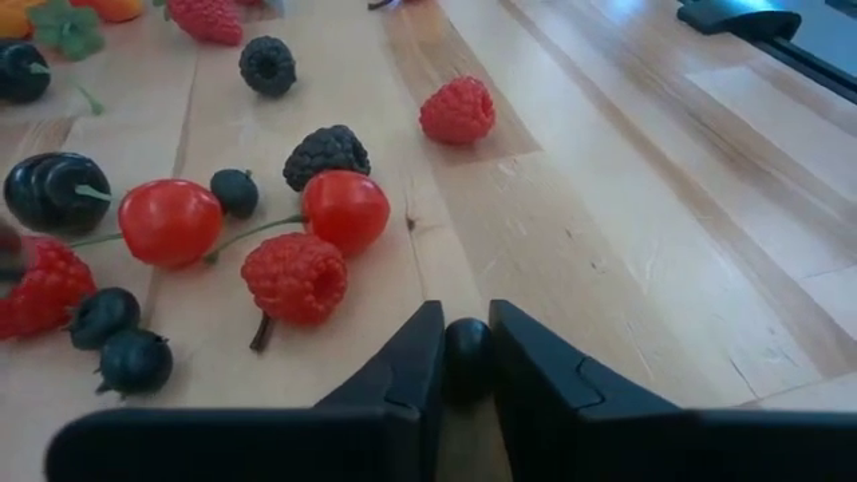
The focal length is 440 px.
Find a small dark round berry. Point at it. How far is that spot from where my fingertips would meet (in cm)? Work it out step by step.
Where the fingertips would meet: at (471, 321), depth ≈ 11.0 cm
Small dark round berry: at (466, 346), depth ≈ 9.9 cm
Ahead = object depth - fingertip depth = 9.9 - 11.0 = -1.1 cm
Right of the fingertips ≈ -0.2 cm
Down from the fingertips ≈ 0.4 cm
Total distance = √(ahead² + right² + down²) = √((-1.1)² + (-0.2)² + 0.4²) = 1.2 cm
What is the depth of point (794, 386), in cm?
10.1
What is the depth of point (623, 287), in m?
0.12
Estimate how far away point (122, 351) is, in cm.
9.5
